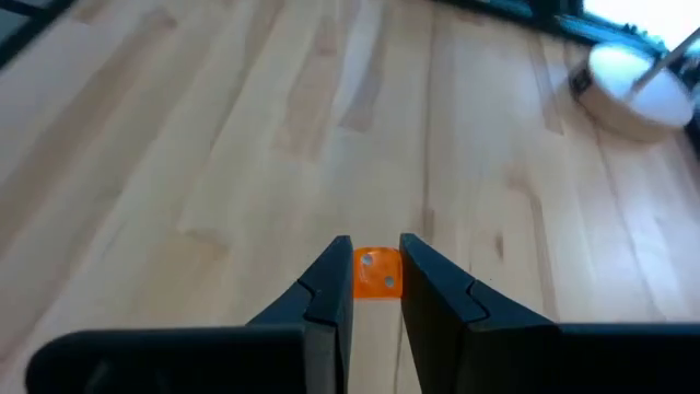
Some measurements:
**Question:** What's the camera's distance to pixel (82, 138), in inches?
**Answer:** 11.0 in.

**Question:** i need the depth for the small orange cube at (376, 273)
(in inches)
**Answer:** 3.8 in.

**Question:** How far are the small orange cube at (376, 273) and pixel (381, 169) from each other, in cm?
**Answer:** 23.3 cm.

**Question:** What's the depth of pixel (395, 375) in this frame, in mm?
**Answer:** 237 mm.

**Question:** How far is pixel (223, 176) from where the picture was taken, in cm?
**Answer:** 28.8 cm.

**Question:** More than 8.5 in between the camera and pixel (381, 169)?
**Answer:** Yes.

